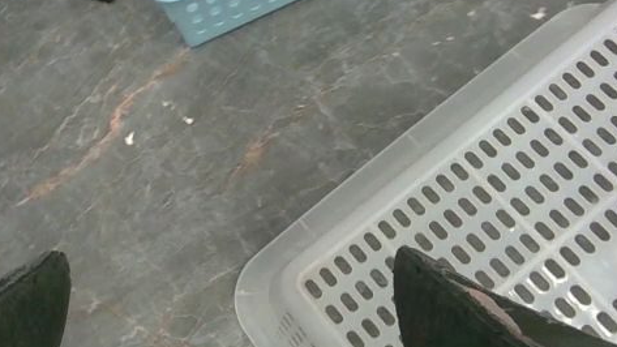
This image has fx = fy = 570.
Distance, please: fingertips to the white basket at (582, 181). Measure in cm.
20.7
